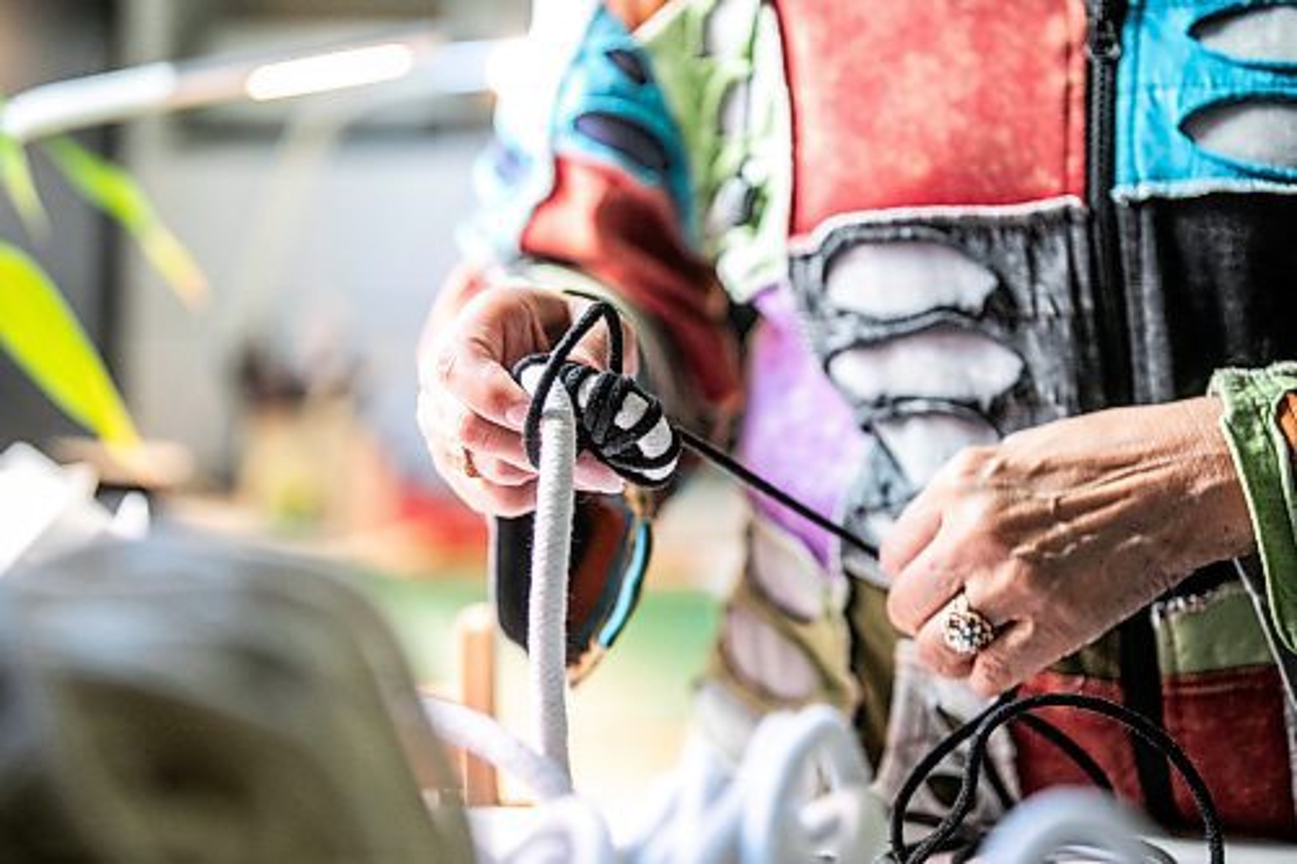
What length does the white and black knot have, in metres?
Answer:
0.09m.
